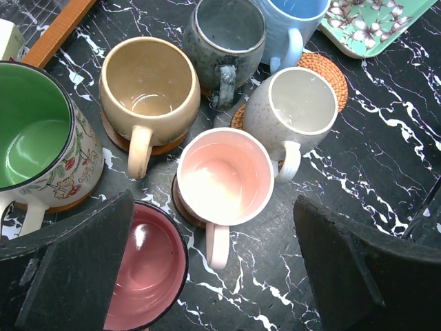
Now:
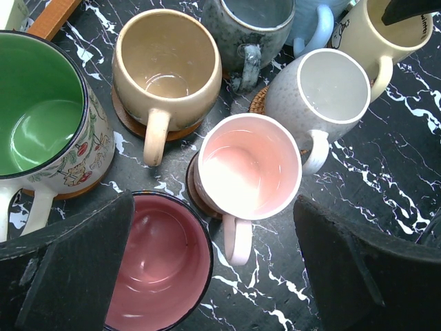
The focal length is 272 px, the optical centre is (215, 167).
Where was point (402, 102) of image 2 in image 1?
[376, 113]
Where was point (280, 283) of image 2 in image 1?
[263, 288]
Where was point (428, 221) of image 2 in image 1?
[406, 225]
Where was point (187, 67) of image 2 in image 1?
[170, 87]
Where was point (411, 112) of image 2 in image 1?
[385, 123]
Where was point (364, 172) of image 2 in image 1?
[343, 180]
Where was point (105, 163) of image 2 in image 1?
[94, 177]
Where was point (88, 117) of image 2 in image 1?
[74, 135]
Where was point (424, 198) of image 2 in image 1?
[401, 204]
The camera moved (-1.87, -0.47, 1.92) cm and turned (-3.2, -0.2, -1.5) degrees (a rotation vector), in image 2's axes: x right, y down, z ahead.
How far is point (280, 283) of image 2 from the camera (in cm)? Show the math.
In image 1: (263, 288)
Lens distortion: small
Without the rotation = (263, 288) rotated by (3.2, 0.2, 1.5) degrees = (260, 271)
Shift in x = 260 − 280 = -20 px
Pixels from centre = 260 − 215 = 45 px
Depth = (focal length × move right − pixels from centre × move ahead) / shift = (272 × (-1.87) − 45 × 1.92) / (-20) = (-508.64 − 86.4) / (-20) = -595.04 / (-20) = 29.8 cm
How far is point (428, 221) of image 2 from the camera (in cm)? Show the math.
In image 1: (406, 225)
Lens distortion: small
Without the rotation = (406, 225) rotated by (3.2, 0.2, 1.5) degrees = (404, 214)
Shift in x = 404 − 428 = -24 px
Pixels from centre = 404 − 215 = 189 px
Depth = (focal length × move right − pixels from centre × move ahead) / shift = (272 × (-1.87) − 189 × 1.92) / (-24) = (-508.64 − 362.88) / (-24) = -871.52 / (-24) = 36.3 cm
